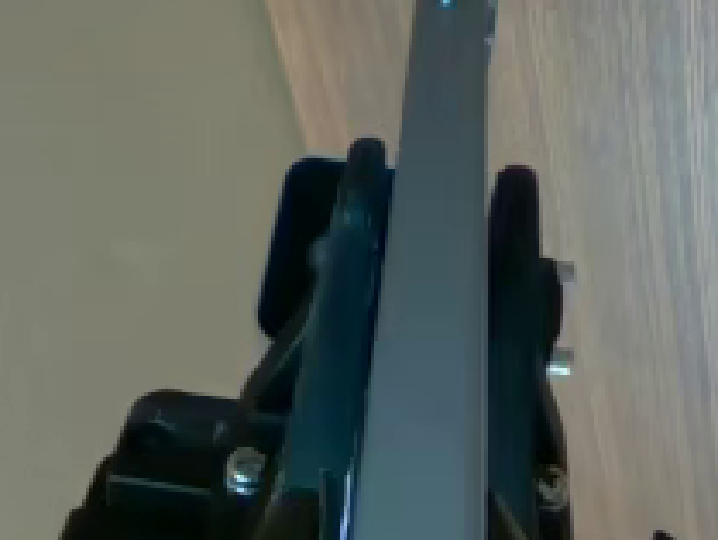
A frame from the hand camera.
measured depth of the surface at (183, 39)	20 inches
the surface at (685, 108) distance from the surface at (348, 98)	8 inches
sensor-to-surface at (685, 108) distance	15 inches
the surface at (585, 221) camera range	18 inches
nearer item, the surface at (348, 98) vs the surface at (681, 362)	the surface at (681, 362)
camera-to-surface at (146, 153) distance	21 inches
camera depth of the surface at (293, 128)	23 inches
